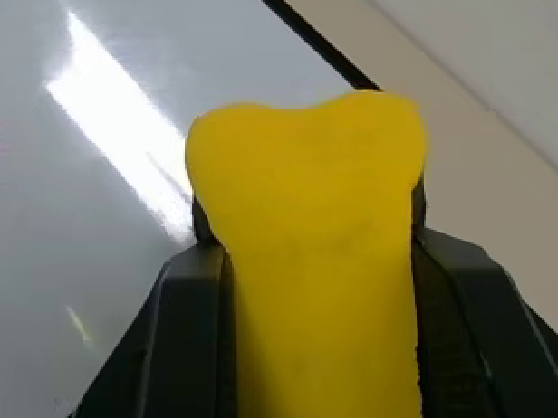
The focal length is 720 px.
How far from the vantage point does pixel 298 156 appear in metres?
0.101

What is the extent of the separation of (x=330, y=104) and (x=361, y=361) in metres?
0.040

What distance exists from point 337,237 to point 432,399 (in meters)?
0.023

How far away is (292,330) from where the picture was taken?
8.7cm

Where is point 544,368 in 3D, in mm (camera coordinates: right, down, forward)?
(25, 15, 69)

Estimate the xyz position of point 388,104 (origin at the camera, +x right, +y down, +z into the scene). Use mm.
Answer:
(16, -16, 107)

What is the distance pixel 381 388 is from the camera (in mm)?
84

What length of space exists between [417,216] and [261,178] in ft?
0.074

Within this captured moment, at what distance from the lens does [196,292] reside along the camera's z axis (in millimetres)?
79

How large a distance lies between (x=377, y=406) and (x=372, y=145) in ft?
0.120

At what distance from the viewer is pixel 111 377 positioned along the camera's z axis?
2.70 inches

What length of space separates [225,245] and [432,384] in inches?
1.21

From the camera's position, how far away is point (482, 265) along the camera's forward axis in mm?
83

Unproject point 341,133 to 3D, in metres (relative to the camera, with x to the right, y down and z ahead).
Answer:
(0.009, -0.011, 0.103)

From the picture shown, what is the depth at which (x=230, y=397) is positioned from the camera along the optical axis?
0.069 m

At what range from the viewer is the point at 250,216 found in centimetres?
9.5

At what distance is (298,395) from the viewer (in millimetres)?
84
